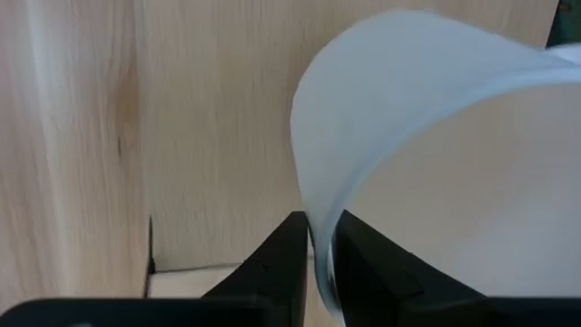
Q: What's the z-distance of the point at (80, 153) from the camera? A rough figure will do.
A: 17 centimeters
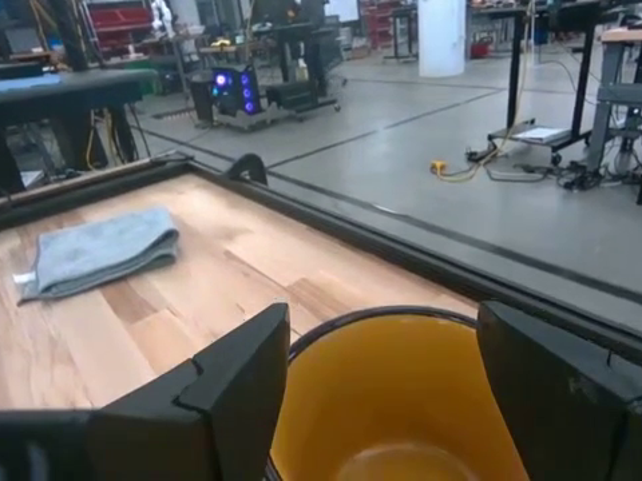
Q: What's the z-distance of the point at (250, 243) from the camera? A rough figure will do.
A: 50 centimeters
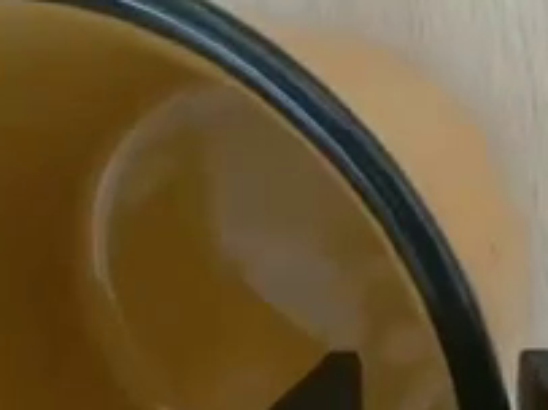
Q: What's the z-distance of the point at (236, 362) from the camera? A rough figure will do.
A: 19 centimeters
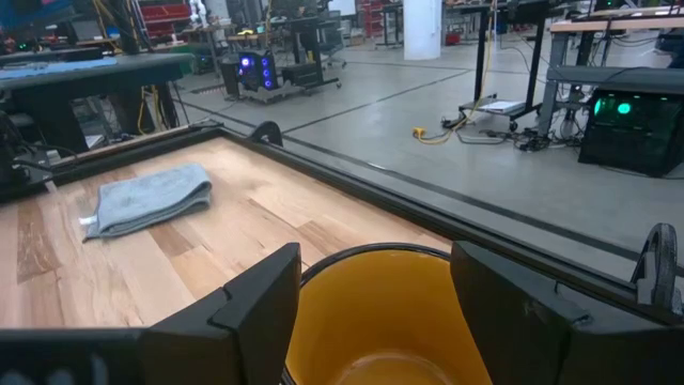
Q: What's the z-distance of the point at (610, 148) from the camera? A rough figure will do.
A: 219 centimeters
